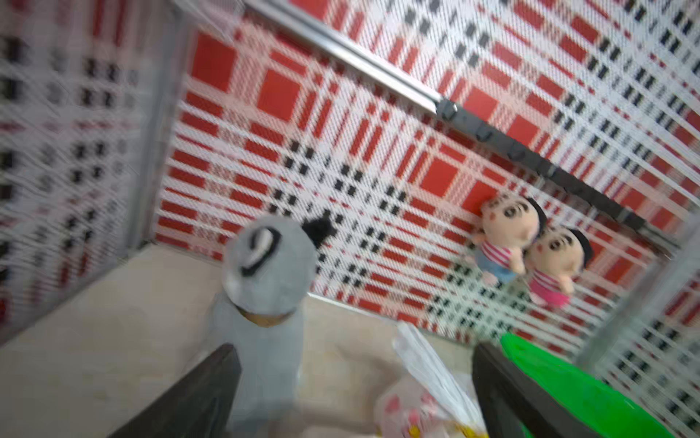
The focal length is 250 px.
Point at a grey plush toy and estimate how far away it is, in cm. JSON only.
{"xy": [256, 318], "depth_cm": 27.6}
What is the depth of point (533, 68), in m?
0.48
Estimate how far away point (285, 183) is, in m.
0.52
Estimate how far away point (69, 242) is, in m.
0.34
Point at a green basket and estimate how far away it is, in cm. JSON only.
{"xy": [611, 414], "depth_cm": 57.2}
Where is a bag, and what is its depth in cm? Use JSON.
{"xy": [428, 406], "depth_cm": 28.0}
